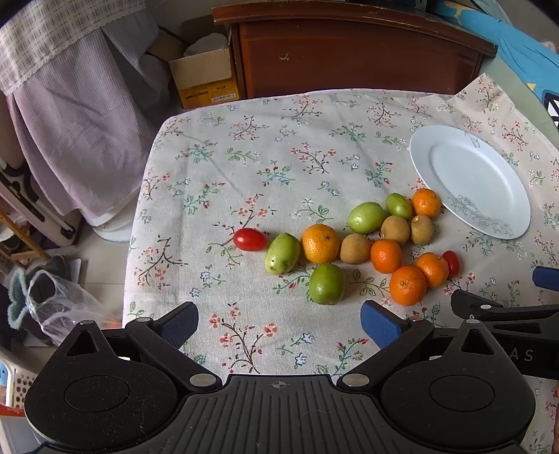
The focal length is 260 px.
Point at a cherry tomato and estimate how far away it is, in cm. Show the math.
Pixel: (247, 238)
Opposite edges: (232, 238), (266, 240)
Size in the image = sqrt((266 - 232)^2 + (240 - 238)^2) = 34 px
Actual size: about 3.0 cm
Depth = focal length * actual size / size in the image = 260 * 3.0 / 34 = 22.9 cm
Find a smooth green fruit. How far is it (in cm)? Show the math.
Pixel: (282, 256)
Opposite edges: (274, 275), (290, 234)
Size in the image = sqrt((290 - 274)^2 + (275 - 234)^2) = 44 px
Actual size: about 3.5 cm
Depth = focal length * actual size / size in the image = 260 * 3.5 / 44 = 20.7 cm
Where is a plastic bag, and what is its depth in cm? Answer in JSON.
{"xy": [70, 305], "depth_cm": 38.7}
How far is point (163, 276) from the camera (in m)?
0.221
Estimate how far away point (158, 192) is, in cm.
27.5
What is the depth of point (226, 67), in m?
0.428
